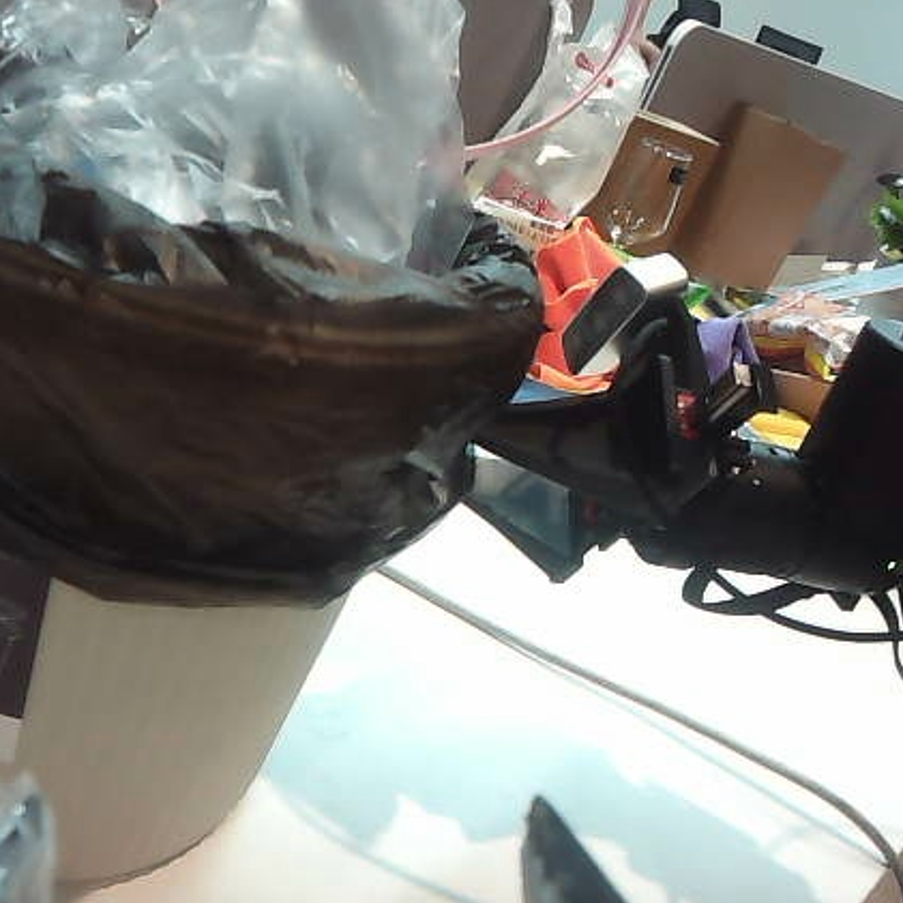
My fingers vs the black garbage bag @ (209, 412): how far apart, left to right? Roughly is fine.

I'd say 0.03 metres to the left.

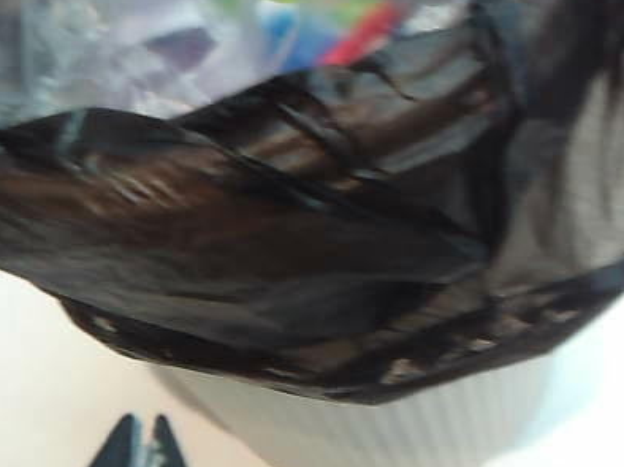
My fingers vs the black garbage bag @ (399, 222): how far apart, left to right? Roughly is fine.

I'd say 0.05 metres to the right.

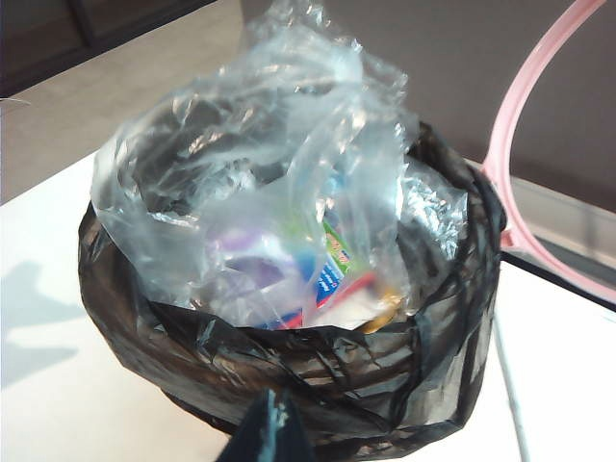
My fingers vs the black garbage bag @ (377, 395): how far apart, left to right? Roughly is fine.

I'd say 0.04 metres to the right.

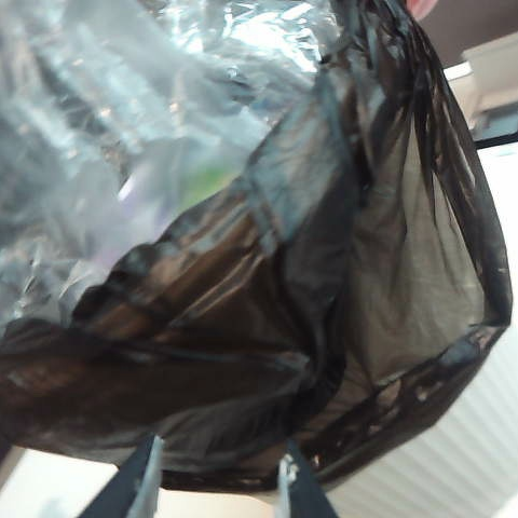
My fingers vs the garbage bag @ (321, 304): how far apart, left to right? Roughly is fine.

I'd say 0.02 metres to the right.

